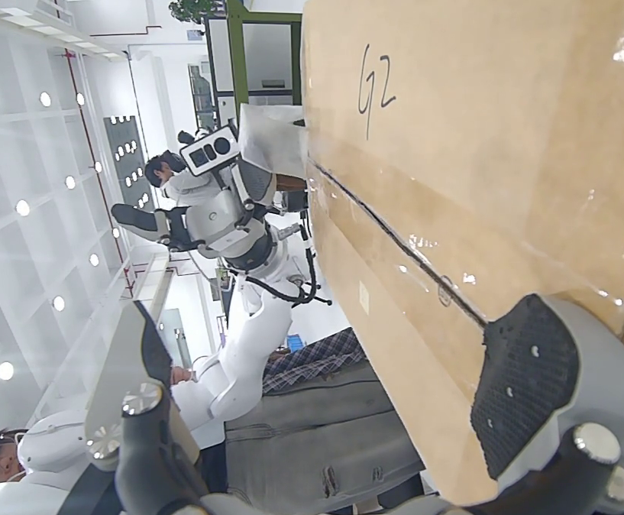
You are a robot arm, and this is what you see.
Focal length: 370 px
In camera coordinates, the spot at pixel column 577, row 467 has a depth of 5.6 cm.
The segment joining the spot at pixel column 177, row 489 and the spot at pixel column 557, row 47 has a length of 11.7 cm.
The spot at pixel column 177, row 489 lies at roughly 6.4 cm from the camera.
